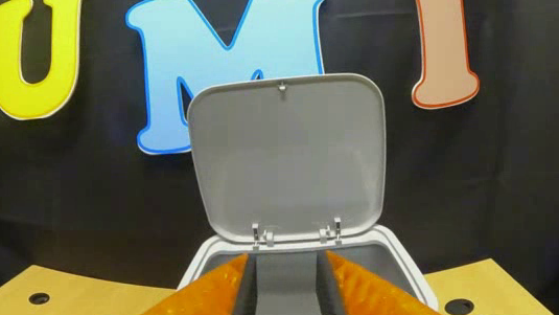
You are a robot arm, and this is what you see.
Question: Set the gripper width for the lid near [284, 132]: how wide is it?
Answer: 7.4 in.

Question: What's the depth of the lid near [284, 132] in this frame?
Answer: 12.3 in.

